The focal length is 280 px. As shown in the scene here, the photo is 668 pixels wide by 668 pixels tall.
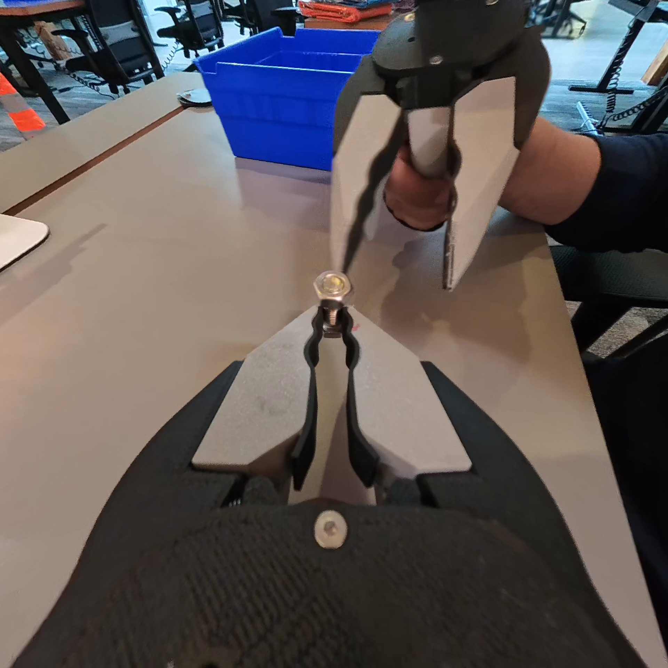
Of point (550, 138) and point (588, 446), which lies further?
point (550, 138)

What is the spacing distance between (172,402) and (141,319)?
0.289 feet

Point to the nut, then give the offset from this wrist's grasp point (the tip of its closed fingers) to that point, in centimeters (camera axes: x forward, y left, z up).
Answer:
(333,286), offset (-2.7, 0.0, 0.7)

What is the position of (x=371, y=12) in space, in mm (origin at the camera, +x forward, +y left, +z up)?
(1234, -165, 1416)

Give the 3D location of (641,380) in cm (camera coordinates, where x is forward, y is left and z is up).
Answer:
(24.3, -26.7, -4.1)

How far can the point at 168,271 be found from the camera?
0.27 metres

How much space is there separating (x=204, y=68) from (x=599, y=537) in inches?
21.16

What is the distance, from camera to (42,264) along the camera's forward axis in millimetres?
274

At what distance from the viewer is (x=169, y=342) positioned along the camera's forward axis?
0.22 metres

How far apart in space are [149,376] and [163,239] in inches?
6.51

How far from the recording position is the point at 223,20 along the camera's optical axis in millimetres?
3901

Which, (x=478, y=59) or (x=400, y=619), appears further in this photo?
(x=478, y=59)

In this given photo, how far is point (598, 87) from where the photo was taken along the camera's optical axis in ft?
8.60

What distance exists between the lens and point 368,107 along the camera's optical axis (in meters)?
0.15

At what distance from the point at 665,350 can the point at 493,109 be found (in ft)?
0.89

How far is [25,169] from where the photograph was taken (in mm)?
397

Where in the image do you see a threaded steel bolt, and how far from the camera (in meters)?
(329, 318), 0.133 meters

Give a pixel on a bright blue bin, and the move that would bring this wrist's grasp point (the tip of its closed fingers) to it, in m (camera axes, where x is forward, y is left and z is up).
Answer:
(281,108), offset (0.173, 0.060, 0.247)

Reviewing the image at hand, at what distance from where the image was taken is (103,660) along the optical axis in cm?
3.7

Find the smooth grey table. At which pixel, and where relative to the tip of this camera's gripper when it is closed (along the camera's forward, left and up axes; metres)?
(144, 253), offset (0.129, 0.189, 0.067)

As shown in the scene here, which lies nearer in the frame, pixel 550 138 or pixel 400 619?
pixel 400 619
